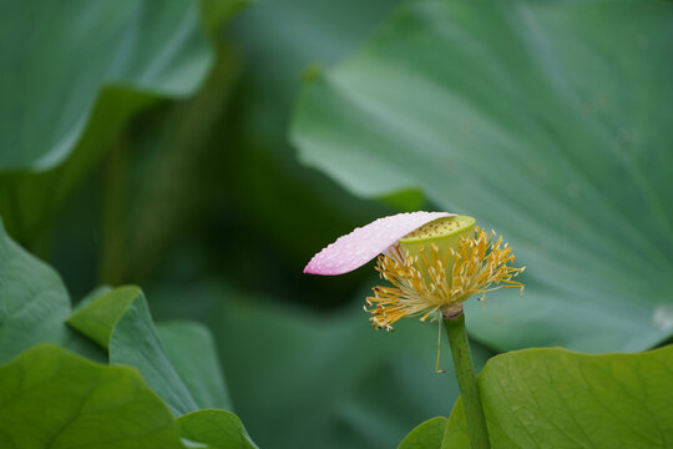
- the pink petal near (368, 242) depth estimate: 20.3 inches
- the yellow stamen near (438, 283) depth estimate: 21.3 inches
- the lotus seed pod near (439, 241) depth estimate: 21.1 inches
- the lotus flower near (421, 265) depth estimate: 21.3 inches
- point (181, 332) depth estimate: 30.3 inches
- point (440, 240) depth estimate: 21.1 inches
